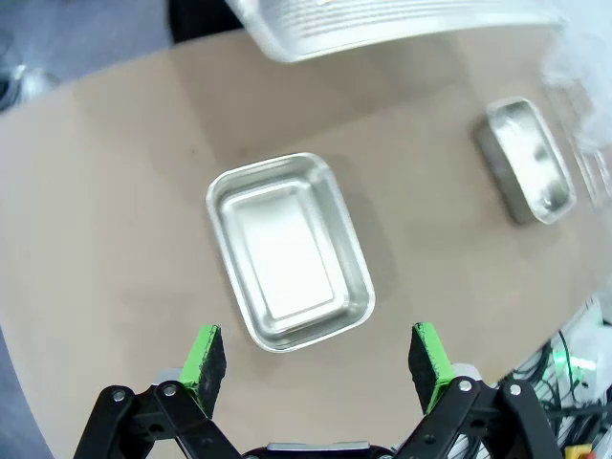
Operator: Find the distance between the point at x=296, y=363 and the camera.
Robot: 366 millimeters.
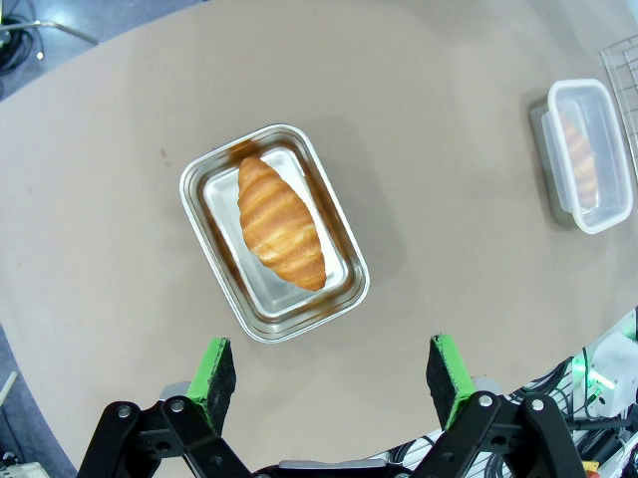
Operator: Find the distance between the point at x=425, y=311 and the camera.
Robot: 396 millimeters.
